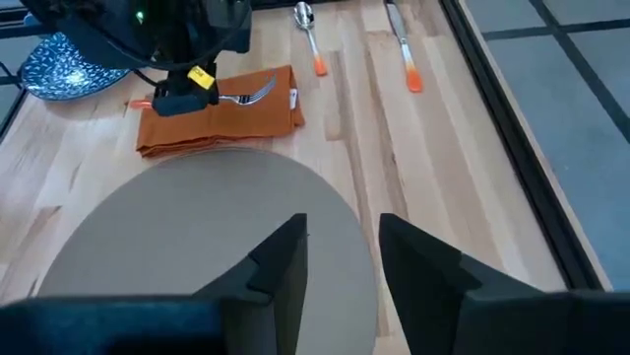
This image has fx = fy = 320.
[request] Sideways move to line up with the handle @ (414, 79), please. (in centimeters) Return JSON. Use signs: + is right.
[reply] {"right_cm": 14.4}
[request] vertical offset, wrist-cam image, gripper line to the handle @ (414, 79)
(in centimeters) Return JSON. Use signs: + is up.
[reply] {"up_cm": 2.1}
